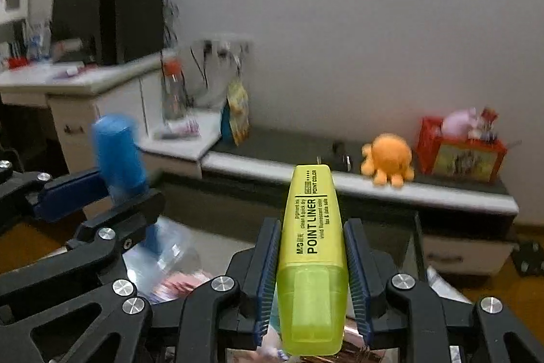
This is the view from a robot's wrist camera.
Measured across, the orange plush toy comes to 16.2 cm.
Looking through the camera, the orange plush toy is about 95.9 cm away.
The depth at the yellow-green marker-like tube is 9.3 cm.
